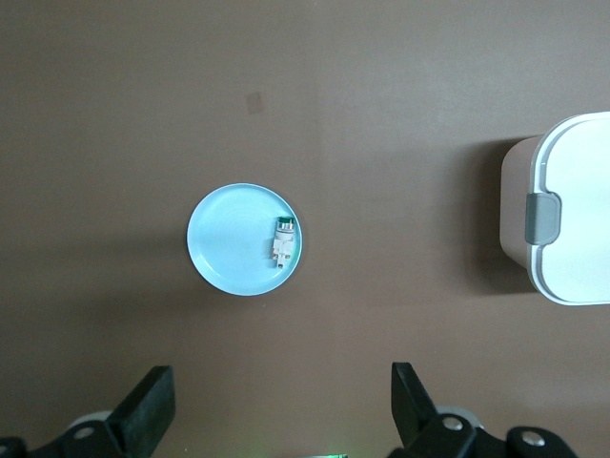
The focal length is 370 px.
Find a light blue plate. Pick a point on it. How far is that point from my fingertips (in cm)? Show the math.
Where the fingertips would meet: at (284, 372), depth ≈ 16.4 cm
Light blue plate: at (232, 224), depth ≈ 60.3 cm
Ahead = object depth - fingertip depth = 60.3 - 16.4 = 43.9 cm
Right of the fingertips ≈ -11.3 cm
Down from the fingertips ≈ -7.6 cm
Distance = √(ahead² + right² + down²) = √(43.9² + (-11.3)² + (-7.6)²) = 46.0 cm
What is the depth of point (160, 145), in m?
0.582
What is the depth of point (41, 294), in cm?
63.2
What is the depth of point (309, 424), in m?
0.680
